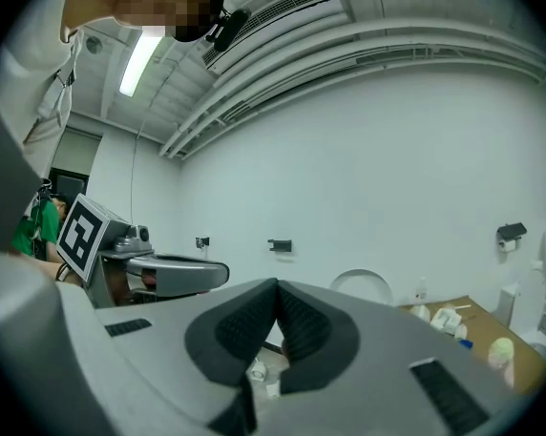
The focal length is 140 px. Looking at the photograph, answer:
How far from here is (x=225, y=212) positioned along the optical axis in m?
1.586

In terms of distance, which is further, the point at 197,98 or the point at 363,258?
the point at 197,98

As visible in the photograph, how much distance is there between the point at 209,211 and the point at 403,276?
2.013 metres

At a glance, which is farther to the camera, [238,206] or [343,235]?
[238,206]

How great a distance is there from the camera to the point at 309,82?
41.22 inches

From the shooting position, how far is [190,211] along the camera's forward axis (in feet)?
6.844

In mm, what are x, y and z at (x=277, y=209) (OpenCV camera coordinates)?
(36, -73, 1218)

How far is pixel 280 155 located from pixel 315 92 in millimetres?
777

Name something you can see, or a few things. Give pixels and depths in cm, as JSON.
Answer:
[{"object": "lid", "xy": [361, 284], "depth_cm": 61.0}]

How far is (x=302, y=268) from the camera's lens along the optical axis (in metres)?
1.052

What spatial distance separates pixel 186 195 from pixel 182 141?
2.866 feet

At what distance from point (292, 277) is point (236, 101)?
1.789 meters

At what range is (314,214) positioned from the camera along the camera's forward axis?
1.038 m

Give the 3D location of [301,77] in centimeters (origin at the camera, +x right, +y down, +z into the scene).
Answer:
(26.4, -136.1, 101.6)

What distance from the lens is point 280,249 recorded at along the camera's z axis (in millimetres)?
1109

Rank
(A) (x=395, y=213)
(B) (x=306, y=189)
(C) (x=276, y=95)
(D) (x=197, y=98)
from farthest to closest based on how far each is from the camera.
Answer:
(D) (x=197, y=98)
(C) (x=276, y=95)
(B) (x=306, y=189)
(A) (x=395, y=213)

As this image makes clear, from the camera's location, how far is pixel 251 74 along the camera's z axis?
36.14 inches

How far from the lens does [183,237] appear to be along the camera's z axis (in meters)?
2.143
